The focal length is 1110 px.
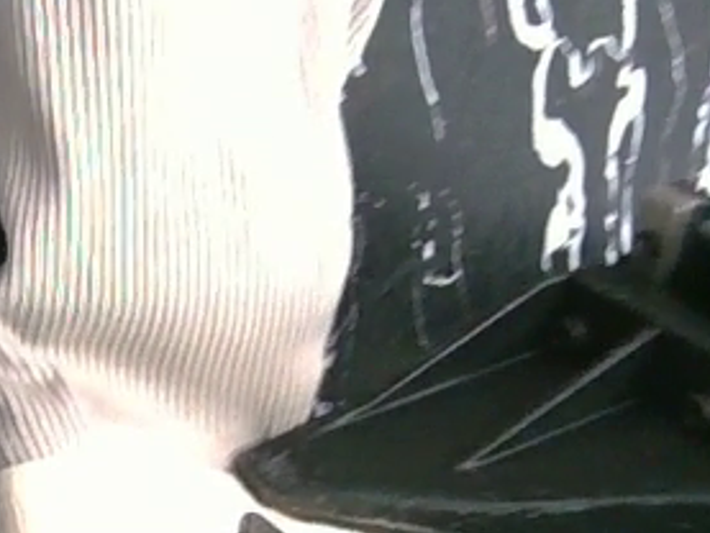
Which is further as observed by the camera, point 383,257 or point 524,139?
point 524,139

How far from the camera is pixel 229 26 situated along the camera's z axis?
17.9 cm

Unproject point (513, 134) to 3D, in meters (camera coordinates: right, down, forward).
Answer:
(0.040, -0.034, 0.321)

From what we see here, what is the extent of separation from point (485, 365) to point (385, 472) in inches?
1.45

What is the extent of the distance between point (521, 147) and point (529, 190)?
0.048ft

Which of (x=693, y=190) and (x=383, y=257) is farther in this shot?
(x=383, y=257)

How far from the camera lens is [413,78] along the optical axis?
10.91 inches

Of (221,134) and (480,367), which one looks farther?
(480,367)

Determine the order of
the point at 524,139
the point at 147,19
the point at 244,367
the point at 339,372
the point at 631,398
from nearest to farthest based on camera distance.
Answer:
1. the point at 147,19
2. the point at 244,367
3. the point at 631,398
4. the point at 339,372
5. the point at 524,139

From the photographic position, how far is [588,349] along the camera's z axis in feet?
0.753

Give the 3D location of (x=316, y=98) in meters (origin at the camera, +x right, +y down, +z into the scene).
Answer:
(-0.008, -0.029, 0.202)

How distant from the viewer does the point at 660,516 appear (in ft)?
0.630

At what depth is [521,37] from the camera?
0.314 metres

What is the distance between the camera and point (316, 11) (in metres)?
0.201

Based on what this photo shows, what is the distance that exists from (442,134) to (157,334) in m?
0.132

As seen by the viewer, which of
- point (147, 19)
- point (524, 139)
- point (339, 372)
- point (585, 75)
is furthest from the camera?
point (585, 75)

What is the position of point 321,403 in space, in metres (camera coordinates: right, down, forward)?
(-0.008, 0.033, 0.270)

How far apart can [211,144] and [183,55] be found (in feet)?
0.048

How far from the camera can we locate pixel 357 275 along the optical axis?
272 mm

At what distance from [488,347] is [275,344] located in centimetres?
5.0

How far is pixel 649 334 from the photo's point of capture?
219mm

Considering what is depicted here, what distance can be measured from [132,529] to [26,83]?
0.072m

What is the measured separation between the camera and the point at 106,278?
0.556ft
